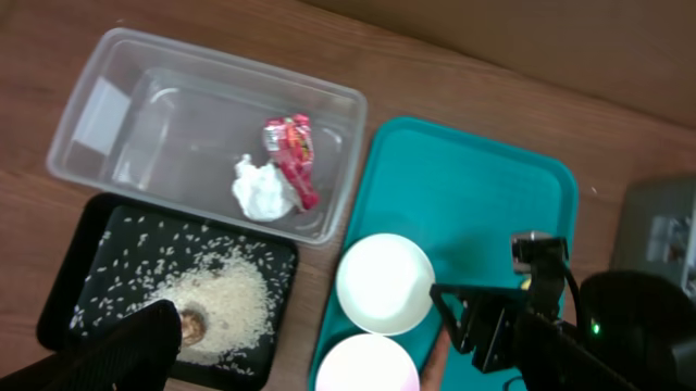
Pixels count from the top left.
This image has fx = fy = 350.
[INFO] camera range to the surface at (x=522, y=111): 0.540 m
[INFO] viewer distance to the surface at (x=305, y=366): 0.449 m
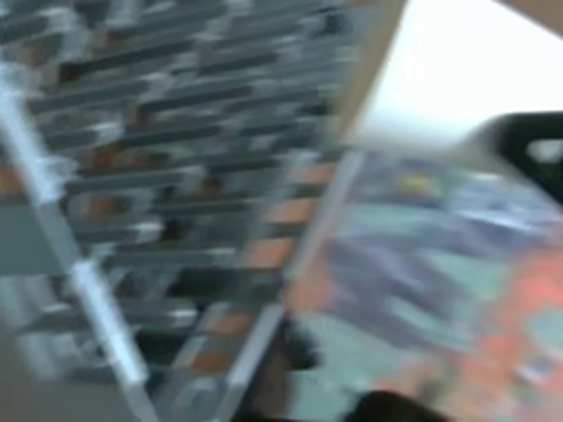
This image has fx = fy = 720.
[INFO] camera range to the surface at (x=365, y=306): 1.182 m
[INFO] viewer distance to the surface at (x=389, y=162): 1.029 m
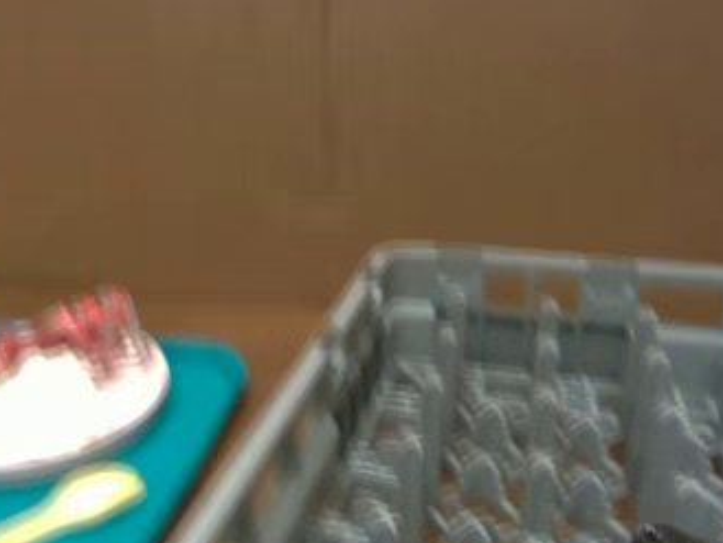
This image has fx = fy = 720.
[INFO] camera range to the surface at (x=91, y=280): 0.698 m
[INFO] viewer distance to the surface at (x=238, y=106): 0.605 m
